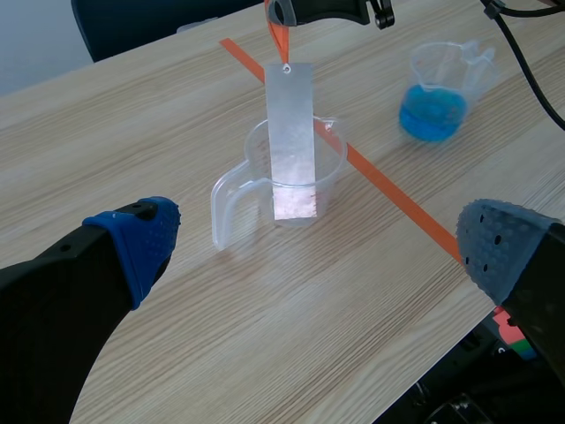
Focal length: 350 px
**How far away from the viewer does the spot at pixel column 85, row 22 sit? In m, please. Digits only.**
0.539

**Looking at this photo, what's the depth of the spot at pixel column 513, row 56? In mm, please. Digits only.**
527

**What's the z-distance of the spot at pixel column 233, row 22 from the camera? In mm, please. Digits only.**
573

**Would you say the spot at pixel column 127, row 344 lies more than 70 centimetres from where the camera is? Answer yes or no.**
No

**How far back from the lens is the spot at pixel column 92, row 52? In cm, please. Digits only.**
56.6

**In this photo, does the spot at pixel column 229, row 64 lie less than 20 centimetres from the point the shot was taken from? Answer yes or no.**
No

